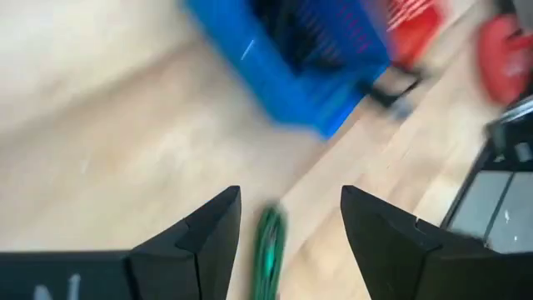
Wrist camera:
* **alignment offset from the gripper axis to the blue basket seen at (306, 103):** right by 0.014 m; up by 0.025 m
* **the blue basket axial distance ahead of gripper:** 0.080 m
